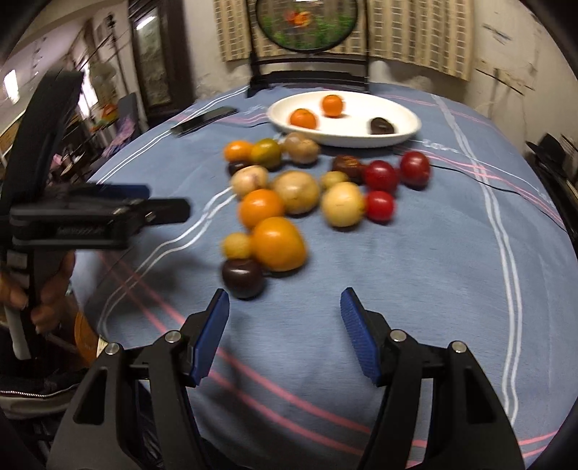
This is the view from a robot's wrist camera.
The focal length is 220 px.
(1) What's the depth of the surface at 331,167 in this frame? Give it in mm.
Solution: 229 mm
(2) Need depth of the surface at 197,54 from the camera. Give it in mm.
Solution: 1139 mm
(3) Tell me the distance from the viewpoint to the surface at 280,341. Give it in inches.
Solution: 5.0 in
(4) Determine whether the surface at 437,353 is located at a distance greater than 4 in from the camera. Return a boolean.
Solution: false
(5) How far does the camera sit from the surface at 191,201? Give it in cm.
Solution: 23.1 cm
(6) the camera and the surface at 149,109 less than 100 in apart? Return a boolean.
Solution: true
